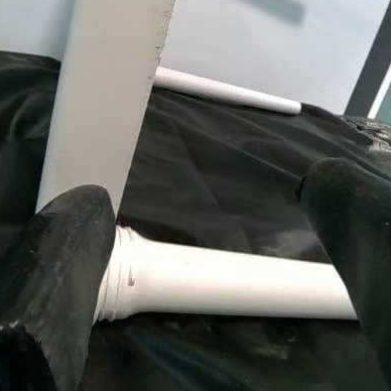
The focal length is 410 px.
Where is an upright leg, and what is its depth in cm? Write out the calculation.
Location: (115, 47)
Opposite edges: (65, 48), (156, 65)
Apparent span = √((156 - 65)² + (65 - 48)²) = 93 px
True span ≈ 3.7 cm
Distance from the camera = focal length × true span / apparent span = 410 × 3.7 / 93 = 16.3 cm
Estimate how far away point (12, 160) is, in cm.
34.2
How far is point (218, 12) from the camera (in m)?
0.767
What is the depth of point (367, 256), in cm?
7.6
